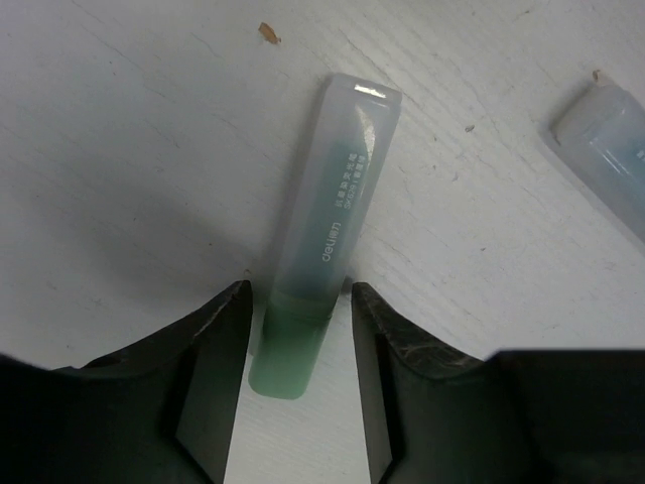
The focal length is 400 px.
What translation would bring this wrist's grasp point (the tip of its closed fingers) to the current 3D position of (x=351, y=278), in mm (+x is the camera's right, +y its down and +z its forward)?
(19, -4, 3)

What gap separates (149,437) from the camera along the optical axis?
0.06 metres

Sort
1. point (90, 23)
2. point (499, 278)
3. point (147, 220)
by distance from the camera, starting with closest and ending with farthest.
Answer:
point (90, 23)
point (147, 220)
point (499, 278)

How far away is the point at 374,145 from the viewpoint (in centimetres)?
12.3

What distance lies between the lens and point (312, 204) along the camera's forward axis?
0.415ft

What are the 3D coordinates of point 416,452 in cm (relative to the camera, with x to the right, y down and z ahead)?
(1.6, 3.3, 6.2)

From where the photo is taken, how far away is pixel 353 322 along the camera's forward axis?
0.14 metres

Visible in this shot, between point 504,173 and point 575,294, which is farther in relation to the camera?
point 575,294

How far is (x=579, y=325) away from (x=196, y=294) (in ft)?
0.53

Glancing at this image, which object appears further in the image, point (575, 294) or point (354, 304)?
point (575, 294)

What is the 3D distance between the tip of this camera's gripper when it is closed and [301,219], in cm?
3.3

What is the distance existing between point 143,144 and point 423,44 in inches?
3.67

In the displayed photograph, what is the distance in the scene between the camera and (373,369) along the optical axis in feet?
0.30

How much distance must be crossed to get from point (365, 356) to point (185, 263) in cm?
7.5

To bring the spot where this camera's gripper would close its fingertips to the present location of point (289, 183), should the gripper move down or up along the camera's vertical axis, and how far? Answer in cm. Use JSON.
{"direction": "up", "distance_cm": 3.8}

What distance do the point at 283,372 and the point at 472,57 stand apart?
4.92 inches

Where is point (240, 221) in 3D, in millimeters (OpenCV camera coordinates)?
(-26, -9, 139)

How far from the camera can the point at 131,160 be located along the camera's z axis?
12.8 cm

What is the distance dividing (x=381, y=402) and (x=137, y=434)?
4.6cm

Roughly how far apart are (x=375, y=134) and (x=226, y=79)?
0.05 m

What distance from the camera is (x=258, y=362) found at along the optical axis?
0.485 feet

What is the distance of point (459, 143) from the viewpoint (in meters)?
0.13

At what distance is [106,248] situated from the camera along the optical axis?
0.14 meters

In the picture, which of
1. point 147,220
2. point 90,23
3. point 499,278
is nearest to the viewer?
point 90,23

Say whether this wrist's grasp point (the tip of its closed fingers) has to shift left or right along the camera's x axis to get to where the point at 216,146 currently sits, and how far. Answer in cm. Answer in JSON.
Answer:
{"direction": "left", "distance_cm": 2.7}

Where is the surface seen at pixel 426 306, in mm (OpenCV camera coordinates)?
(45, 24, 160)
